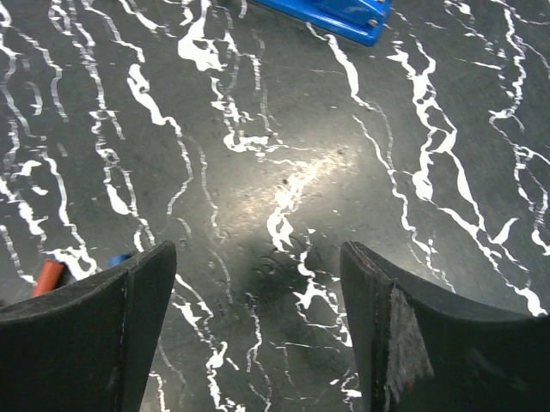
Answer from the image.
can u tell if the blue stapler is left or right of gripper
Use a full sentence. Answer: For alignment with the blue stapler, the direction of travel is right.
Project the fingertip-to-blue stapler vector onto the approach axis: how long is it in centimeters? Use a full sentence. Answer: For the fingertips to be even with the blue stapler, the arm must advance 16.3 centimeters.
